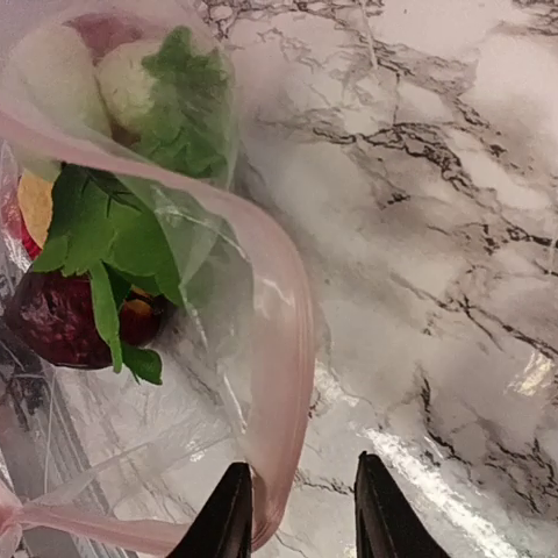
Operator: Figure out the distance from the fingertips to the bag located at <108, 458>. Use mm.
Robot: Estimated at 226mm.
